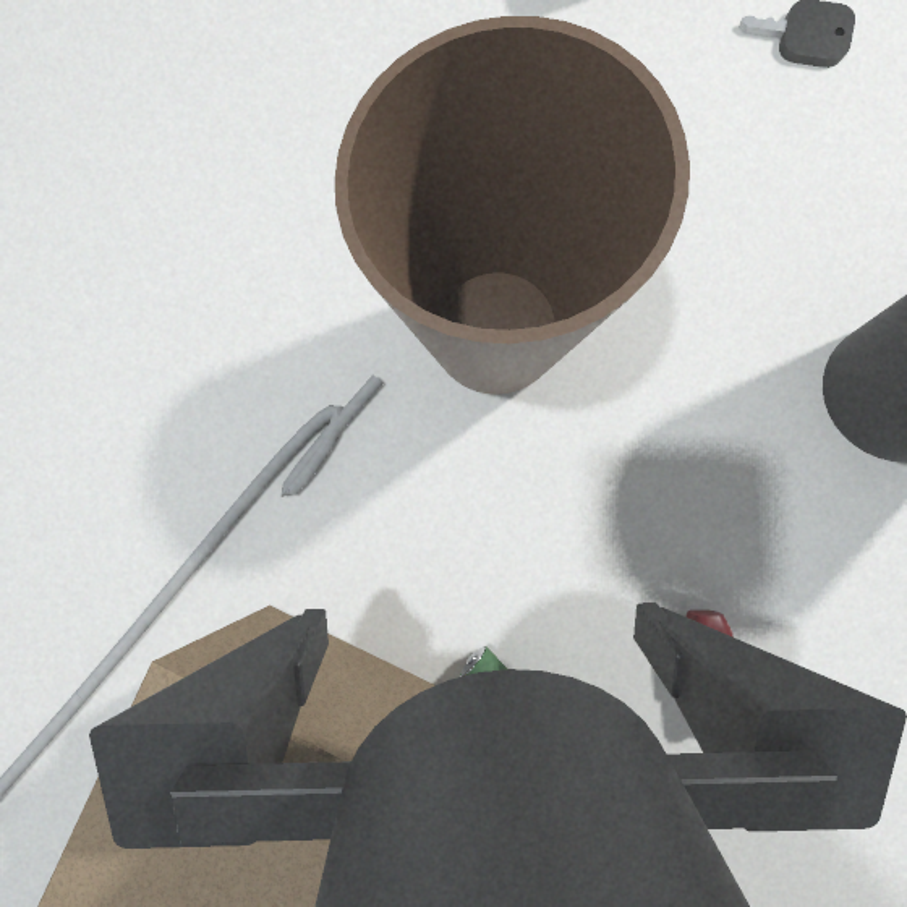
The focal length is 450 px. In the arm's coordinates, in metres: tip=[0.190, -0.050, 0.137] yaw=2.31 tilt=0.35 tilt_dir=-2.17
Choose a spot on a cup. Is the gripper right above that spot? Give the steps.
Cup: at (510, 191)
Going straight down, the gripper lands at: (482, 592)
Gap right in the picture ≈ 0.013 m
Gap up in the picture ≈ 0.136 m
Picture right, in the arm's axes = (cos(yaw), sin(yaw)) = (cos(2.31), sin(2.31)) = (-0.674, 0.739)
Picture up, in the arm's axes = (-sin(yaw), cos(yaw)) = (-0.739, -0.674)
Move = gap right × picture right + gap up × picture up = 0.013 × (-0.674, 0.739) + 0.136 × (-0.739, -0.674) = (-0.109, -0.082) m
Goal = tip + move = (0.190, -0.050) + (-0.109, -0.082) = (0.081, -0.132) m
Length of the move = √((-0.109)² + (-0.082)²) = 0.136 m
Lined up (within 0.02 m)? 0.136 ≥ 0.02, so no
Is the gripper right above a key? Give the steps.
Key: at (809, 31)
Going straight down, the gripper lands at: (482, 592)
Gap right in the picture ≈ 0.144 m
Gap up in the picture ≈ 0.232 m
Picture right, in the arm's axes = (cos(yaw), sin(yaw)) = (cos(2.31), sin(2.31)) = (-0.674, 0.739)
Picture up, in the arm's axes = (-sin(yaw), cos(yaw)) = (-0.739, -0.674)
Move = gap right × picture right + gap up × picture up = 0.144 × (-0.674, 0.739) + 0.232 × (-0.739, -0.674) = (-0.269, -0.050) m
Goal = tip + move = (0.190, -0.050) + (-0.269, -0.050) = (-0.079, -0.100) m
Length of the move = √((-0.269)² + (-0.050)²) = 0.274 m
Lined up (within 0.02 m)? 0.274 ≥ 0.02, so no
